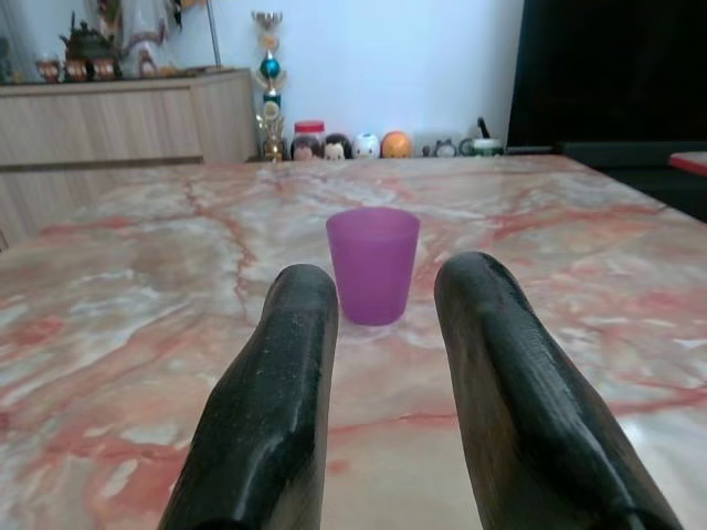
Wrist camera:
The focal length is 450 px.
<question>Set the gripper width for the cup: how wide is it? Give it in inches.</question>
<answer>About 2.5 inches.</answer>
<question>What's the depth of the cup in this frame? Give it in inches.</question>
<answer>Its depth is about 13.2 inches.</answer>
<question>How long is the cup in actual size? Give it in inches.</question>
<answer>3.8 inches, roughly.</answer>
